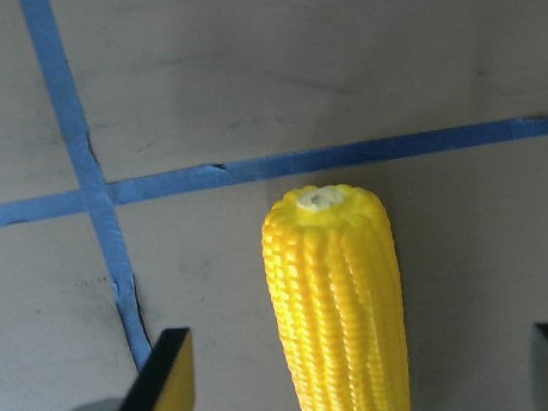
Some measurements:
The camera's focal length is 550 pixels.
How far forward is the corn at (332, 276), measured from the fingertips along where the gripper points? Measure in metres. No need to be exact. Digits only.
0.04
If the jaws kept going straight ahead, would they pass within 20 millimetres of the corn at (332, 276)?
yep
